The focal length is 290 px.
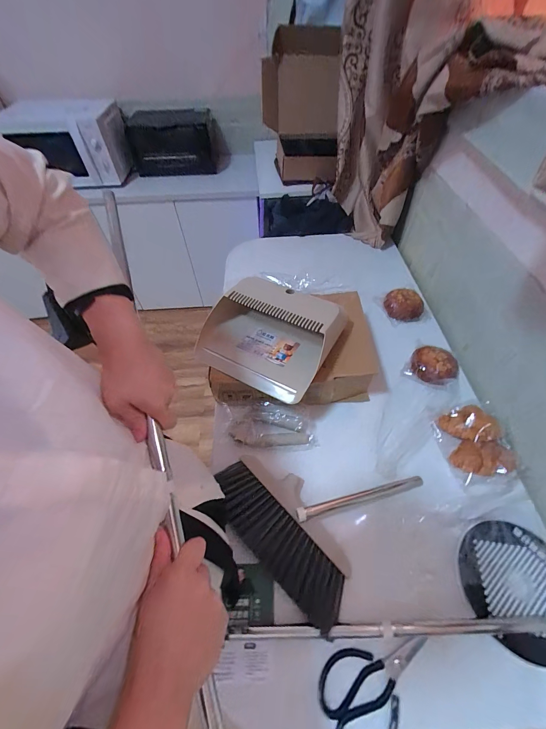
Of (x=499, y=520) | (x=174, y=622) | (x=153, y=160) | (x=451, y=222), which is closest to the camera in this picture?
(x=174, y=622)

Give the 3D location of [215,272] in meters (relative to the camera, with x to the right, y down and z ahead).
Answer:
(-0.302, -0.483, 1.539)

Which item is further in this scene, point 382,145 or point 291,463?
point 382,145

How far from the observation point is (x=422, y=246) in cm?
97.0

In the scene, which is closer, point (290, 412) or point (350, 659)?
point (350, 659)

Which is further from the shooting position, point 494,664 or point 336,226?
point 336,226

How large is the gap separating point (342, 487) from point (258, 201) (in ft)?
3.782

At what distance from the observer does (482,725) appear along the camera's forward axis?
14.92 inches

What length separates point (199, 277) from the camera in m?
1.586

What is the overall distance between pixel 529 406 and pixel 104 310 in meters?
0.722

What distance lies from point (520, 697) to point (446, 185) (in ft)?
3.188

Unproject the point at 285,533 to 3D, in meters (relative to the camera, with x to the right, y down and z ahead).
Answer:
(0.021, 0.289, 0.501)

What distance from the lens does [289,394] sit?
562 millimetres

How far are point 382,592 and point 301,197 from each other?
1208 mm

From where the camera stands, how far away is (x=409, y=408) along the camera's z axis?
652 millimetres

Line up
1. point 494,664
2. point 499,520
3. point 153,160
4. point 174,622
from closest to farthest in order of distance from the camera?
point 174,622
point 494,664
point 499,520
point 153,160

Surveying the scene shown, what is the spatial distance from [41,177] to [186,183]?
3.921ft

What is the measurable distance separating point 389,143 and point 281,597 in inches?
44.54

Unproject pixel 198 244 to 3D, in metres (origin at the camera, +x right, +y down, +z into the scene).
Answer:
(-0.362, -0.583, 1.429)

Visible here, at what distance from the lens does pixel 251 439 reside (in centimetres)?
59.4

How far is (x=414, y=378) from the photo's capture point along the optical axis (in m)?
0.688

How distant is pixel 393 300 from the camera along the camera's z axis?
0.804 m

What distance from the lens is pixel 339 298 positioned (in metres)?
0.743
